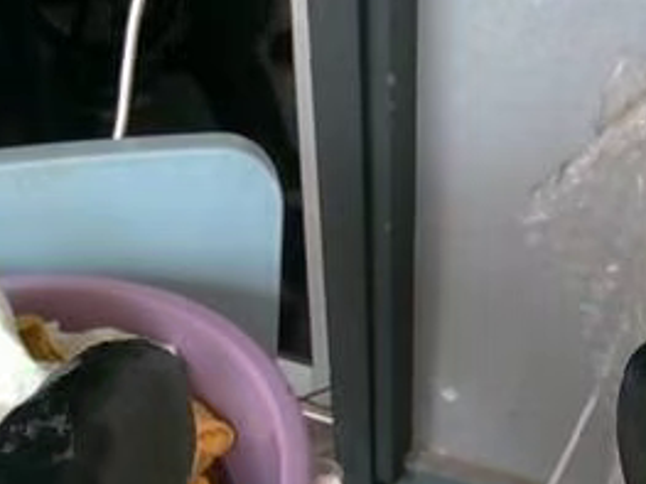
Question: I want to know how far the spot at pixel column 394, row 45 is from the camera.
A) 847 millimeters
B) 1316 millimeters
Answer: A)

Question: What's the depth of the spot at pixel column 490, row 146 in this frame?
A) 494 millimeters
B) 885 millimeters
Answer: B)

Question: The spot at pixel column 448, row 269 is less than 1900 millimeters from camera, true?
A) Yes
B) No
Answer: A)

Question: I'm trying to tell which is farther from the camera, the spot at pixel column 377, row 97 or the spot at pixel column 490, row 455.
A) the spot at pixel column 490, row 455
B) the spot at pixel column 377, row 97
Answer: A)

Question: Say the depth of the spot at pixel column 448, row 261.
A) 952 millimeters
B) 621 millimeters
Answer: A)

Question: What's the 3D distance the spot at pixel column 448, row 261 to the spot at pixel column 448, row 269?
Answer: 8 millimeters

